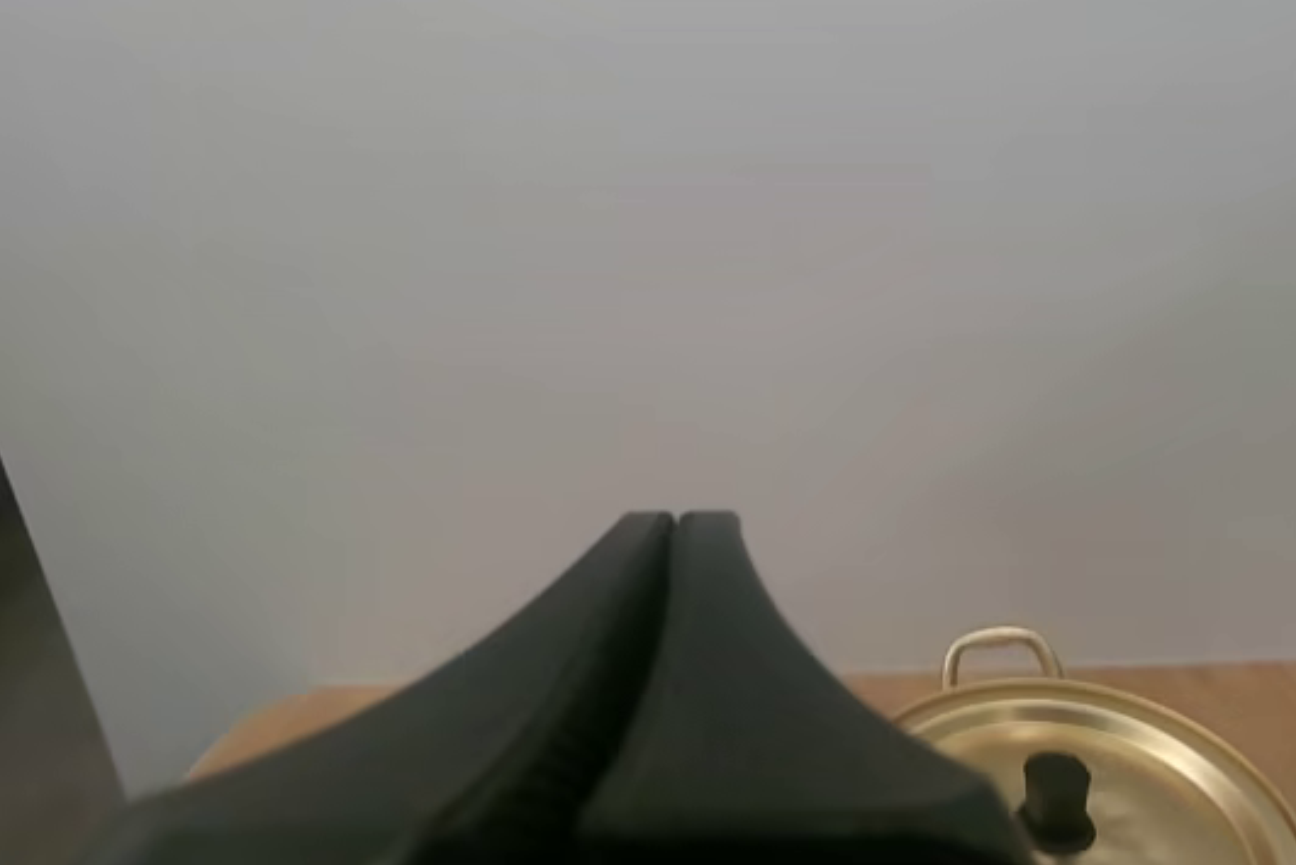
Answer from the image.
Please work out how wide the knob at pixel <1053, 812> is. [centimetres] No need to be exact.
2 centimetres
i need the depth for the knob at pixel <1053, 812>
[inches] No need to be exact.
13 inches
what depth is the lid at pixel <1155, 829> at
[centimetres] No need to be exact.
33 centimetres
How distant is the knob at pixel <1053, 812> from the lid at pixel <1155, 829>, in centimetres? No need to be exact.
4 centimetres
